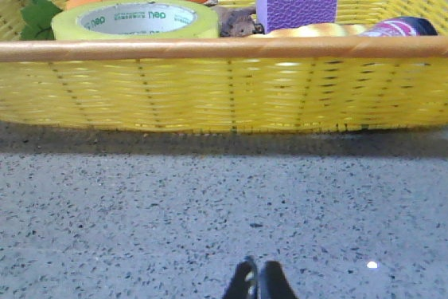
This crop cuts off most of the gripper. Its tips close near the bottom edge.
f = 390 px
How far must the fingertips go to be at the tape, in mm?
267 millimeters
